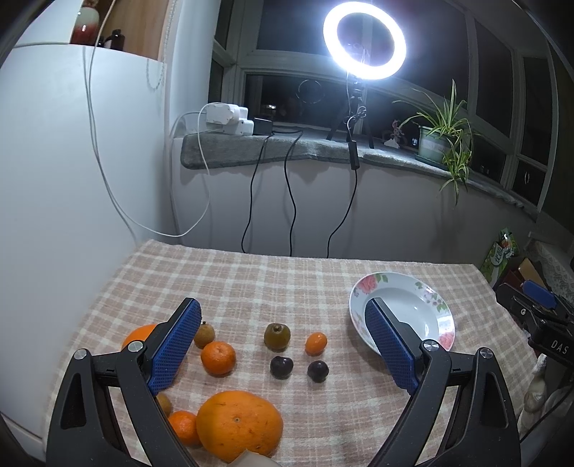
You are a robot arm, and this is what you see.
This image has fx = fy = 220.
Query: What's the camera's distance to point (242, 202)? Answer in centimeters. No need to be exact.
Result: ~55 cm
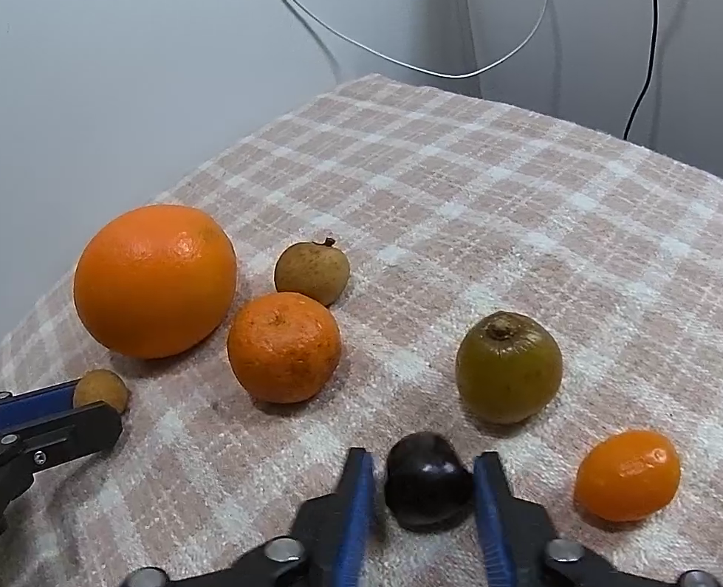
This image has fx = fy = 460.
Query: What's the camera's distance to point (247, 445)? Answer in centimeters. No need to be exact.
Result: ~14 cm
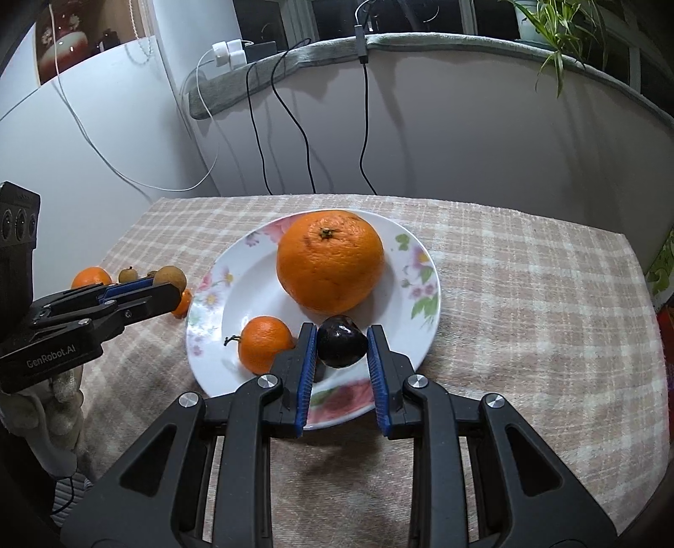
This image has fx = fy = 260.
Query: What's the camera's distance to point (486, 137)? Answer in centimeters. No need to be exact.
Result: ~33 cm
